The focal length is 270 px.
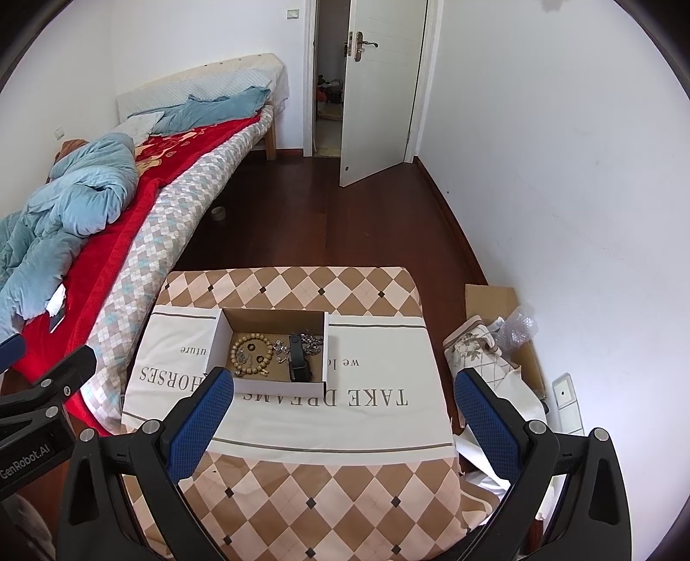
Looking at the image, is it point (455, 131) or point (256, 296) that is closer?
point (256, 296)

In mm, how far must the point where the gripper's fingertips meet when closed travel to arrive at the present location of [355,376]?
311

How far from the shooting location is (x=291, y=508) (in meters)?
0.278

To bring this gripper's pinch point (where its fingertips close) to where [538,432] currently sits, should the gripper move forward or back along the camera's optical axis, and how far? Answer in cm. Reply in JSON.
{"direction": "back", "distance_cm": 7.0}

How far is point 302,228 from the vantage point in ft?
4.554

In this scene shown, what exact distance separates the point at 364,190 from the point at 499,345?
4.269ft

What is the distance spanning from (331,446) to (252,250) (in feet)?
3.596

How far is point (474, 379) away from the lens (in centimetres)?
9.4

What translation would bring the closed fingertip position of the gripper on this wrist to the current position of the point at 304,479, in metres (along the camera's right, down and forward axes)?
(-0.056, 0.230, 0.181)

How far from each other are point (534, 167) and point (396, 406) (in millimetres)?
926

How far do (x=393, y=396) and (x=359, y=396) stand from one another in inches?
2.14

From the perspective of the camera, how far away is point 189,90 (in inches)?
52.91

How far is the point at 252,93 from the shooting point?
1.375m

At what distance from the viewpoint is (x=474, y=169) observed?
113.8cm

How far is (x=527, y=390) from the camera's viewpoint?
64.6 centimetres

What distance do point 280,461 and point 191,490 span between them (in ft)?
0.516

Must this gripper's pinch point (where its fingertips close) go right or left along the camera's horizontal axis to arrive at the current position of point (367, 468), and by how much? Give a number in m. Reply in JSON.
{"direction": "right", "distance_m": 0.034}

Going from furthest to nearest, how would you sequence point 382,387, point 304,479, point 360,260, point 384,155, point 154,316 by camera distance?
point 384,155, point 360,260, point 154,316, point 382,387, point 304,479

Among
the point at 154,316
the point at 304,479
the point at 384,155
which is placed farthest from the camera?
the point at 384,155

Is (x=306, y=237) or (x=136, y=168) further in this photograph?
(x=306, y=237)

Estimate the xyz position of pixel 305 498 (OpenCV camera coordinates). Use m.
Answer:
(-0.053, 0.290, 0.291)

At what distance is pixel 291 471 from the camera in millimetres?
316

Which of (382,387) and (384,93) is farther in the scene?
(384,93)

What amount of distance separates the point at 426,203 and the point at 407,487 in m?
1.673

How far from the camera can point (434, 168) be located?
169.1 cm

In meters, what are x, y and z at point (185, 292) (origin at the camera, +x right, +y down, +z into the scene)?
(-0.345, -0.002, 0.511)

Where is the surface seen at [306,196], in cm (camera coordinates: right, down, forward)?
(-23.1, -60.9, 159.8)
